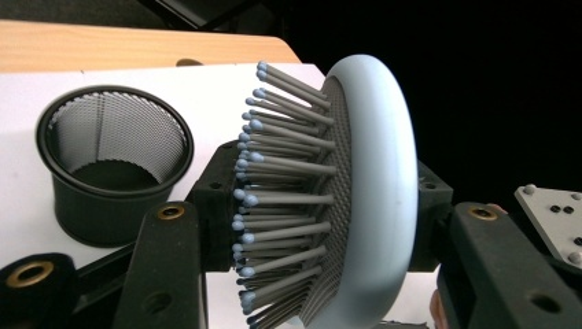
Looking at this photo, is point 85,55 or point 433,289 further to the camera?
point 433,289

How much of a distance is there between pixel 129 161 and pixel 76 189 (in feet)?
0.40

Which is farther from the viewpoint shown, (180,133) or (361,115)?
(180,133)

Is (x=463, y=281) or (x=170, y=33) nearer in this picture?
(x=463, y=281)

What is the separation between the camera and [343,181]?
76mm

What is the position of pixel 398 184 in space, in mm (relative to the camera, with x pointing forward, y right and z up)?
(66, 24, -4)

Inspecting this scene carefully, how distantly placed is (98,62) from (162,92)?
8.7cm

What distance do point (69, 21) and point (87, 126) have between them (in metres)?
1.26

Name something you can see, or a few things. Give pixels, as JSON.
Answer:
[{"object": "mesh cup", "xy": [114, 165]}]

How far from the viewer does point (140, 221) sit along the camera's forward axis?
0.22 meters

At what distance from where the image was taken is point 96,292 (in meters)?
0.06

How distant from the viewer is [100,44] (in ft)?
1.23

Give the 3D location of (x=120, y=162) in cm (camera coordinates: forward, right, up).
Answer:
(27.8, -16.0, 0.2)

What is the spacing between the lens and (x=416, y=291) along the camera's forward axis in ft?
1.28

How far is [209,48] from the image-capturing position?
47.8 centimetres

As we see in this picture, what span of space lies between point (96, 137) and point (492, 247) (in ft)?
0.89

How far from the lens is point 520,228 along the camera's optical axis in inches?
7.36

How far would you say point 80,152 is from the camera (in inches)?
9.54
